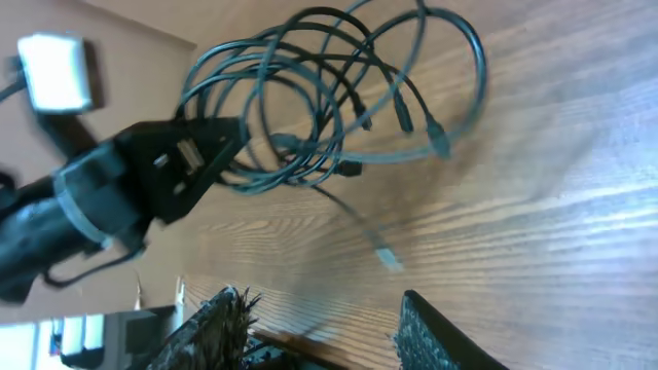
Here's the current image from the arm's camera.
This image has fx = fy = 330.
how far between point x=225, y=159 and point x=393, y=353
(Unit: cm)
30.0 cm

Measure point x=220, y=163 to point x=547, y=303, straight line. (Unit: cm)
28.6 cm

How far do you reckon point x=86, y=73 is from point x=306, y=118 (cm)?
36.8 cm

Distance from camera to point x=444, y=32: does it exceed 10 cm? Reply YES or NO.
YES

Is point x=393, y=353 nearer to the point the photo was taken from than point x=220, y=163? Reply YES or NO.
NO

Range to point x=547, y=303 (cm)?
27.5 cm

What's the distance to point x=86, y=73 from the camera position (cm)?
19.6 cm

